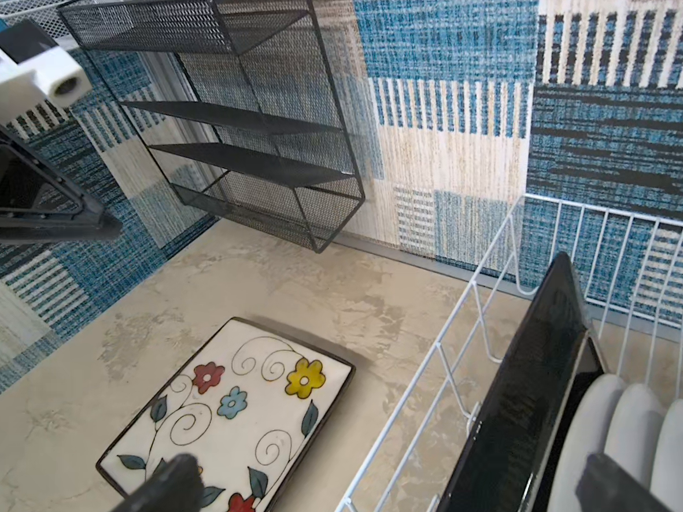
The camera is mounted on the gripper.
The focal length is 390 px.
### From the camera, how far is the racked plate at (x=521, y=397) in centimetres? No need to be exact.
20

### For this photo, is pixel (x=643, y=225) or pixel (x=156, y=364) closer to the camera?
pixel (x=643, y=225)

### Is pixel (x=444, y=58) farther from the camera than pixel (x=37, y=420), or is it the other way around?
pixel (x=37, y=420)

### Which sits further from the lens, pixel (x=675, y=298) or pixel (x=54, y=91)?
pixel (x=675, y=298)

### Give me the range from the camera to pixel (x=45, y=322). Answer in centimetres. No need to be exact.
72

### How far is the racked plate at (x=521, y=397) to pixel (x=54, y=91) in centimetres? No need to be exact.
39

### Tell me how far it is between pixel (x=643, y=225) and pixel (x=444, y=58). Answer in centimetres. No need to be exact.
29

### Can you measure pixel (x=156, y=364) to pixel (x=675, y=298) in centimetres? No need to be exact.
69

